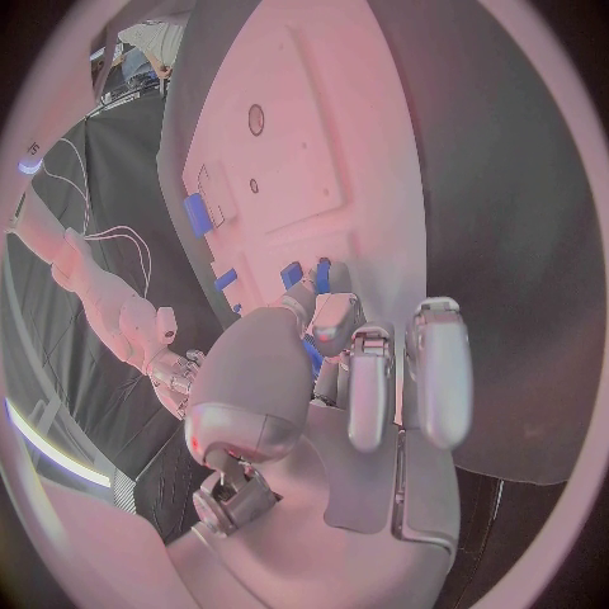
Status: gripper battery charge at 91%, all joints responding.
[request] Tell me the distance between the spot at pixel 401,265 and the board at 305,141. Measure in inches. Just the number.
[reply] 3.8
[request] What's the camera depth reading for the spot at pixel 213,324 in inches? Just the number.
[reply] 45.9
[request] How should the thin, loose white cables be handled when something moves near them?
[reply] Keep them clear so they don't snag
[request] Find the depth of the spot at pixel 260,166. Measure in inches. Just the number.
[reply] 5.3
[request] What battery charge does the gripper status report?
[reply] The gripper battery charge is at 91%.
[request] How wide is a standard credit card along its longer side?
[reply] A standard credit card is about 8.56 cm along its longer side.
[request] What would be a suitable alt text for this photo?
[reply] A robot hand reaches toward a pale panel with blue pieces on it, seen through a round wide-angle view.
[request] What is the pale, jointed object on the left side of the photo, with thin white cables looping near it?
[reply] A robot arm
